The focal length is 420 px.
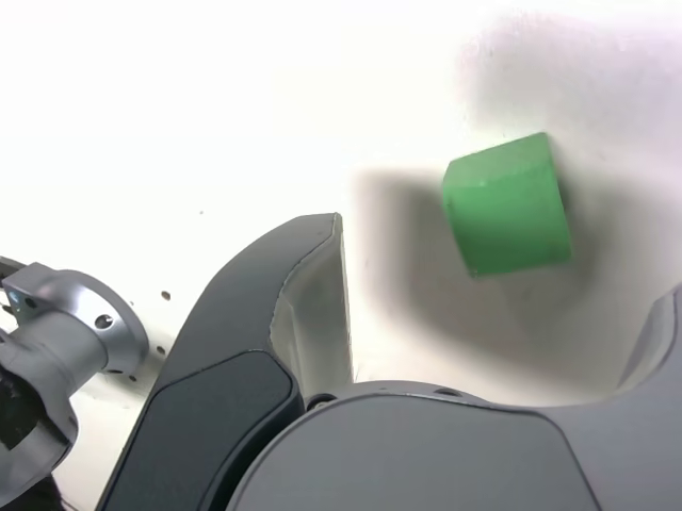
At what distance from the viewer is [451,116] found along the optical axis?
179 millimetres

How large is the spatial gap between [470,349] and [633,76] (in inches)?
6.00

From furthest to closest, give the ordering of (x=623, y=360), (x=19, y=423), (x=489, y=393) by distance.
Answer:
1. (x=19, y=423)
2. (x=489, y=393)
3. (x=623, y=360)

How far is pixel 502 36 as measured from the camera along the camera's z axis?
0.518 feet

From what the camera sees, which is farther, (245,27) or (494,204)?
(245,27)

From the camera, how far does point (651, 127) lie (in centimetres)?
15.7

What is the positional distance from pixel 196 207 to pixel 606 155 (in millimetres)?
214

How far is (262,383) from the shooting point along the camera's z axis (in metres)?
0.069

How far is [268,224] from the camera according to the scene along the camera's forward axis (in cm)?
24.2

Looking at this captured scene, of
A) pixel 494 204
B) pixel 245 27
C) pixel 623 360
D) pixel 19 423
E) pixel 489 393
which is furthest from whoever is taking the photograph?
pixel 19 423

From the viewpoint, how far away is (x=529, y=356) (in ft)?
0.749

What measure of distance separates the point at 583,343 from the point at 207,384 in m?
0.208

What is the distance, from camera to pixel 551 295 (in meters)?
0.205

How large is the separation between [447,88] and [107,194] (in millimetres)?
224

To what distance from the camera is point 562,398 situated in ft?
0.773

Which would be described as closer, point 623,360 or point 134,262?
point 623,360

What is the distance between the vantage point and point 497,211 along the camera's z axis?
156 millimetres

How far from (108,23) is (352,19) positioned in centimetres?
13.0

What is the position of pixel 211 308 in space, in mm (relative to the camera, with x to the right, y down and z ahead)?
(-26, 11, 86)

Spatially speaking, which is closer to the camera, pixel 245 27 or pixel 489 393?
pixel 245 27

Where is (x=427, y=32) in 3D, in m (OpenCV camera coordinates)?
(0.036, -0.090, 0.166)

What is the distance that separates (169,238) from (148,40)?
12.0 cm

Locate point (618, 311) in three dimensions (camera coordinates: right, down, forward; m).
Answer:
(0.135, 0.027, 0.198)
